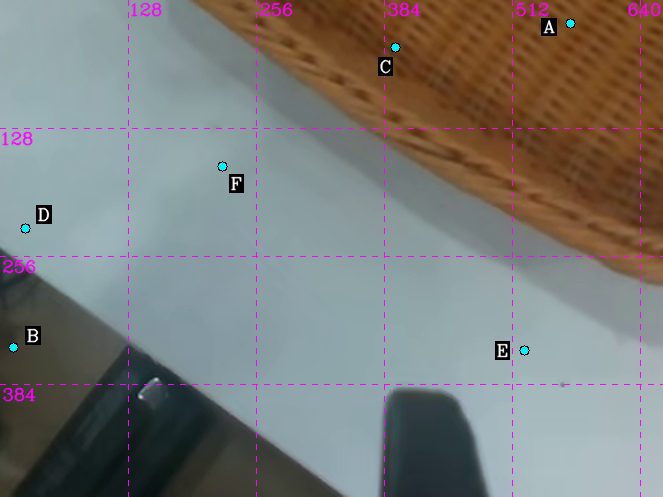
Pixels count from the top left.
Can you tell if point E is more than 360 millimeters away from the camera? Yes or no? Yes.
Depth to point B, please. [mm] 1487 millimeters.
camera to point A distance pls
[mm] 480 millimeters.
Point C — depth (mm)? 491 millimeters.
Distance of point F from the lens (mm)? 505 millimeters.
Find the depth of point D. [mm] 514 millimeters.
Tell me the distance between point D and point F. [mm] 97 millimeters.
